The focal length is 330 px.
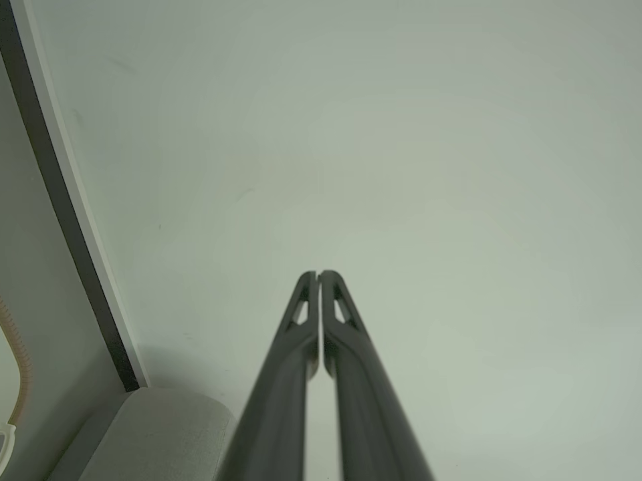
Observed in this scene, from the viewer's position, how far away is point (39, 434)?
0.547m

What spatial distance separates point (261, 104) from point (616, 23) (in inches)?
21.71

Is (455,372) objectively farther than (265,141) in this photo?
Yes

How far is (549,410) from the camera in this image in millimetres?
859

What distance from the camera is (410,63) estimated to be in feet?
1.677

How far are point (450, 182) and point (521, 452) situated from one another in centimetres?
90.1

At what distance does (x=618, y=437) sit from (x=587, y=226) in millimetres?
750

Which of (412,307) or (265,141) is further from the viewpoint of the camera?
(412,307)

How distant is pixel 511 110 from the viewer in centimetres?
54.1

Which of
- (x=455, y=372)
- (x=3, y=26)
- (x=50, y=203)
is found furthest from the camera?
(x=455, y=372)

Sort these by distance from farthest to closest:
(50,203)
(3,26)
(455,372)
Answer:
(455,372)
(50,203)
(3,26)

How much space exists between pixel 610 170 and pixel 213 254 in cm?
75.2

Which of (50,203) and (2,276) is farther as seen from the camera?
(50,203)

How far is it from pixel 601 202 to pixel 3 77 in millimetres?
1052

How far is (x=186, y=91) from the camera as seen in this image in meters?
0.523

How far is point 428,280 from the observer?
685mm

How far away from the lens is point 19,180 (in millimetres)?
526

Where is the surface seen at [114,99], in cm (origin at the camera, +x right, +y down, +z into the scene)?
(-33.9, -23.3, 52.6)

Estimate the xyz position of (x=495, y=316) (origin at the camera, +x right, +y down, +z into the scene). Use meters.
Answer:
(0.389, 0.171, 0.726)

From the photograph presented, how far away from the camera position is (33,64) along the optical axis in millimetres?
490

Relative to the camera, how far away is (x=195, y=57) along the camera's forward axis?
502 millimetres

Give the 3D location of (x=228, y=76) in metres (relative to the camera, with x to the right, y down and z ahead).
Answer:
(-0.145, -0.258, 0.515)

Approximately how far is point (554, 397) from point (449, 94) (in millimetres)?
824
